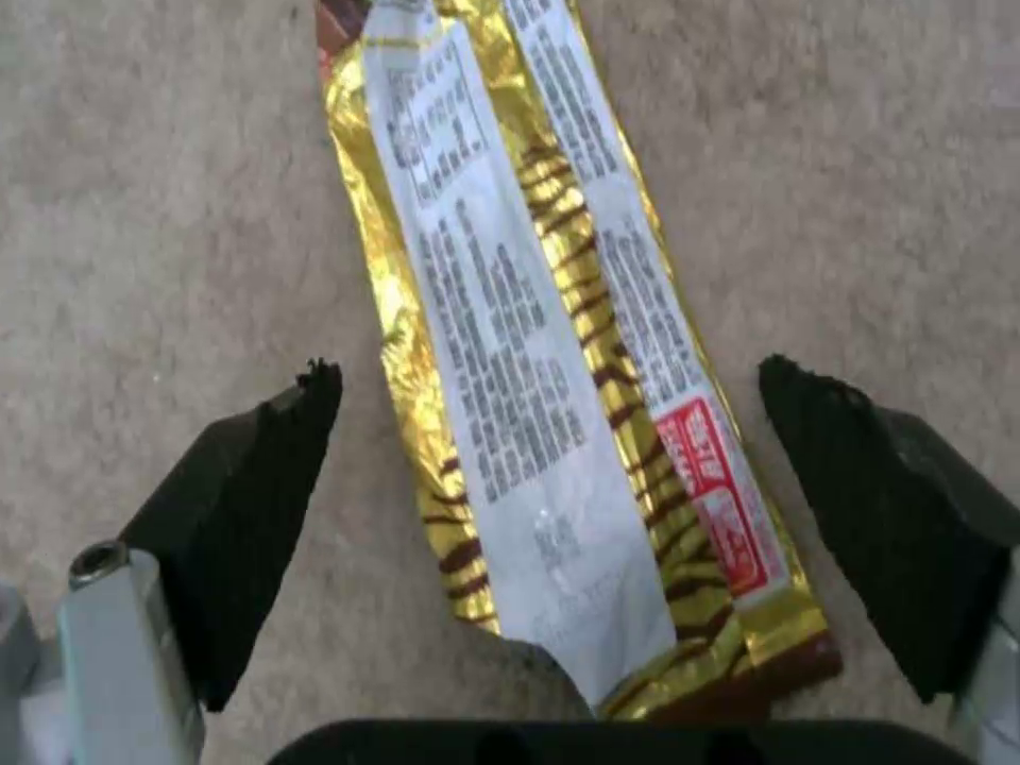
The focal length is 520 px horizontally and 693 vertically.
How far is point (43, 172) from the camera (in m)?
0.175
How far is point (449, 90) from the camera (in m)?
0.134
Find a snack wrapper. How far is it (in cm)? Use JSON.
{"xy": [572, 538], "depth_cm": 11.1}
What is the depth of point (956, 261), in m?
0.114
